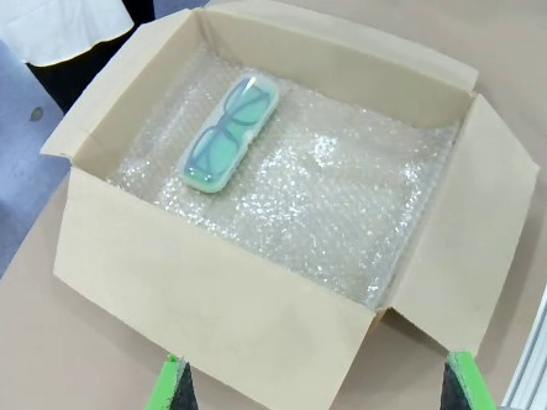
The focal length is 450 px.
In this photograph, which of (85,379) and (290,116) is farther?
(290,116)

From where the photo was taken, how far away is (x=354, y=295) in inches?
17.44

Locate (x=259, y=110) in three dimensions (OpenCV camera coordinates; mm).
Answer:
(-17, -114, 531)

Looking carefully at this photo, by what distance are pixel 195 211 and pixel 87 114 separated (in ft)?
0.579

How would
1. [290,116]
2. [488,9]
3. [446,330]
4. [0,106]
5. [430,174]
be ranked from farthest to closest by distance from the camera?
[0,106] → [488,9] → [290,116] → [430,174] → [446,330]

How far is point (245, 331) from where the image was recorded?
0.383 metres

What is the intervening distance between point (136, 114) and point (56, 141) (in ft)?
0.338

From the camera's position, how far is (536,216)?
1.514 feet

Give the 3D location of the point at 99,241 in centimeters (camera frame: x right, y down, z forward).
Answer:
(-17.9, 3.5, 43.6)

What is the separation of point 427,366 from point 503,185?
199 mm

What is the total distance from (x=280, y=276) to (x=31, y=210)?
163.9cm

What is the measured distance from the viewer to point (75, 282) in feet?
1.492

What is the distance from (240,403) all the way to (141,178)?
0.283m

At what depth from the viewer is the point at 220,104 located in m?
0.536

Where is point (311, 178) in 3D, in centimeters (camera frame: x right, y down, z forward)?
(4.3, -3.0, 50.6)

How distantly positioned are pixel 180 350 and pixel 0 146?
1.920 m

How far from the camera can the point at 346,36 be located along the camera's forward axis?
0.488 m

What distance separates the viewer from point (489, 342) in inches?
16.19

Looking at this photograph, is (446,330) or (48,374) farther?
(48,374)

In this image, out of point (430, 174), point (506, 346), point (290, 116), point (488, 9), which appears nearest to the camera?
point (506, 346)

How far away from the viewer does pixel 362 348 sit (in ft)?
1.398

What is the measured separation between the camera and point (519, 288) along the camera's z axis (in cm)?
43.1

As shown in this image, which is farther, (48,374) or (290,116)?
(290,116)
